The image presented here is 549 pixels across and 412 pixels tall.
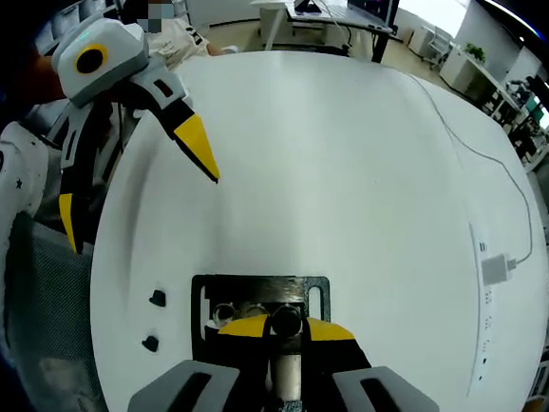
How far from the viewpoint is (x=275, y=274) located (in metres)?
0.188

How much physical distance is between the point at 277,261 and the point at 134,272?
0.568ft

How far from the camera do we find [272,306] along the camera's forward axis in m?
0.136

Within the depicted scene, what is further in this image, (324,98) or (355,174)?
(324,98)

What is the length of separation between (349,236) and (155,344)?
0.809ft

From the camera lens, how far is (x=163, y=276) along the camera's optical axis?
0.188 m

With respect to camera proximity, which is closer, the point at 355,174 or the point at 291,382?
the point at 291,382

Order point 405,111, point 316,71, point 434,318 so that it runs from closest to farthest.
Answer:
1. point 434,318
2. point 405,111
3. point 316,71

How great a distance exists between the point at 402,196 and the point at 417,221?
0.038m

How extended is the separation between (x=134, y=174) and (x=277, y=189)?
217 mm

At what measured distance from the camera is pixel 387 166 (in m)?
0.241

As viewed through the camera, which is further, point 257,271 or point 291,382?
point 257,271

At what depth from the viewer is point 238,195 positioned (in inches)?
8.89

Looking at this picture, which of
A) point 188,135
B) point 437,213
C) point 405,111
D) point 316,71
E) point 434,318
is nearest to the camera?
point 188,135

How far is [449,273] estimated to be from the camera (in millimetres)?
177

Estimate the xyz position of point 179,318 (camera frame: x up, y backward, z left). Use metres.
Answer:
(-0.114, -0.169, 0.101)

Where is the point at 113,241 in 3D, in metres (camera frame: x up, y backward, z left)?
(-0.042, -0.205, 0.218)

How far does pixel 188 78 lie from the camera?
1.161ft

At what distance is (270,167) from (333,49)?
1.782 metres

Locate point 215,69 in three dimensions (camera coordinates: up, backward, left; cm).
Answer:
(30.4, -36.0, 13.3)

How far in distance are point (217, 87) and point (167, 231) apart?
0.280m

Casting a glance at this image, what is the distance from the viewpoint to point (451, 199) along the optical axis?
0.727 feet

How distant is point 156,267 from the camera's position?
0.192 m
